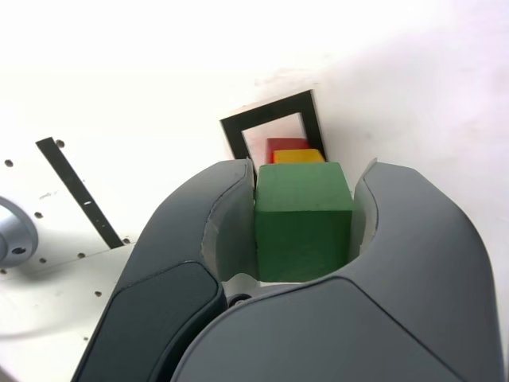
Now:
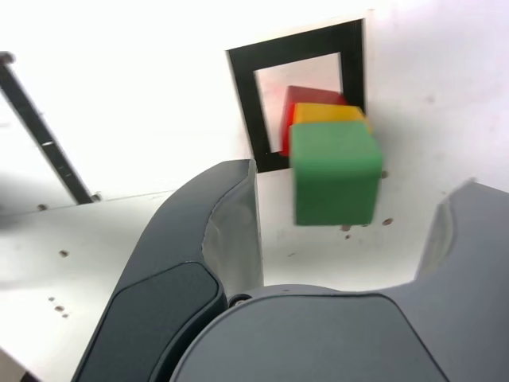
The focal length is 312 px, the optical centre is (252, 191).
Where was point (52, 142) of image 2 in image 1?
[91, 201]
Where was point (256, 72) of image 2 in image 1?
[243, 131]
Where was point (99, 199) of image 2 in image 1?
[128, 242]
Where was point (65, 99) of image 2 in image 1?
[101, 168]
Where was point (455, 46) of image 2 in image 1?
[377, 99]
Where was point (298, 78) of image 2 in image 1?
[273, 134]
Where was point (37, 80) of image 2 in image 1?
[81, 157]
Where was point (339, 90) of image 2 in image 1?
[304, 137]
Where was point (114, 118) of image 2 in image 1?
[139, 178]
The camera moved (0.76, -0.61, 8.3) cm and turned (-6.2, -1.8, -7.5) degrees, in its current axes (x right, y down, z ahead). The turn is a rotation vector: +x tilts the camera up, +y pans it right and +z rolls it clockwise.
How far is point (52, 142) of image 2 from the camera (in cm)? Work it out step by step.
In image 1: (91, 201)
Lens distortion: small
With the camera's turn undone = (91, 201) rotated by (6.2, 1.8, 7.5) degrees = (105, 147)
Disparity in x = 105 - 52 = 53 px
Pixels from centre = 105 - 252 = -147 px
Depth = (focal length * move right - pixels from centre * move ahead) / disparity = (312 * 0.76 - (-147) * 8.3) / 53 = (237.12 - (-1220.1)) / 53 = 1457.22 / 53 = 27.5 cm
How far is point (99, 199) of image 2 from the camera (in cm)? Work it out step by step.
In image 1: (128, 242)
Lens distortion: small
With the camera's turn undone = (128, 242) rotated by (6.2, 1.8, 7.5) degrees = (137, 192)
Disparity in x = 137 - 99 = 38 px
Pixels from centre = 137 - 252 = -115 px
Depth = (focal length * move right - pixels from centre * move ahead) / disparity = (312 * 0.76 - (-115) * 8.3) / 38 = (237.12 - (-954.5)) / 38 = 1191.62 / 38 = 31.4 cm
